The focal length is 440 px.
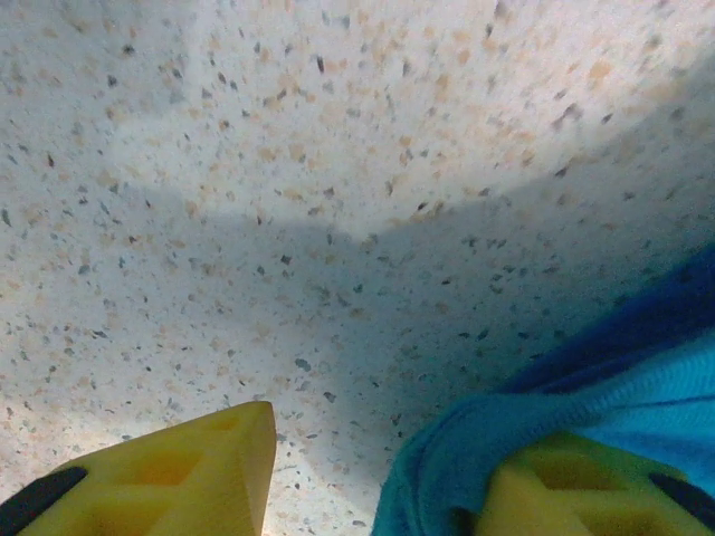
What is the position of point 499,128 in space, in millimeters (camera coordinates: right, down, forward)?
(30, -29, 91)

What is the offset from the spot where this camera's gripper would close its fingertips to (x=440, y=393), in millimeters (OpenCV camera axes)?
(21, -1, 21)

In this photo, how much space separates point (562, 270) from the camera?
98mm

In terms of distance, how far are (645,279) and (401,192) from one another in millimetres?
58

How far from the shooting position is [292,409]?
123 mm

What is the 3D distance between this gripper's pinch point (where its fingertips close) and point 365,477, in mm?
43

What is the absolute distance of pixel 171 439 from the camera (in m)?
0.07

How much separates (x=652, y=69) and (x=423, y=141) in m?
0.05

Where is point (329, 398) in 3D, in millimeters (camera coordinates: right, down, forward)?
(-8, 36, 120)

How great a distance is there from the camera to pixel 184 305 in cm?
11.8

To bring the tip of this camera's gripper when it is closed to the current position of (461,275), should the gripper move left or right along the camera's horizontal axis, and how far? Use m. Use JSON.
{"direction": "right", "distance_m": 0.023}

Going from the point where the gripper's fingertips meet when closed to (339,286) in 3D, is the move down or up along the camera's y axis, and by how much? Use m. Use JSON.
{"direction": "up", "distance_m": 0.029}

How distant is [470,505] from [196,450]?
0.159ft

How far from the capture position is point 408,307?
10.8 cm

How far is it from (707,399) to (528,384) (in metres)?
0.04

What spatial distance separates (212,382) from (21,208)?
0.231 ft

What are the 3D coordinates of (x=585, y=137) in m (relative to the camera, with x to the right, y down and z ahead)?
(0.047, -0.027, 0.089)

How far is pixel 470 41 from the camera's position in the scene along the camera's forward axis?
0.09 meters

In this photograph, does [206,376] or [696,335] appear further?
[206,376]

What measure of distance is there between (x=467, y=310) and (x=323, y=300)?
36 mm

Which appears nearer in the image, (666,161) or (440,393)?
(666,161)

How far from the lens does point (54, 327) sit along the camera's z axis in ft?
0.42

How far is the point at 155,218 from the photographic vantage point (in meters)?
0.11

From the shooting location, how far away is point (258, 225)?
0.11 m

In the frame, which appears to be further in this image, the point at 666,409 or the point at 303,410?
the point at 303,410
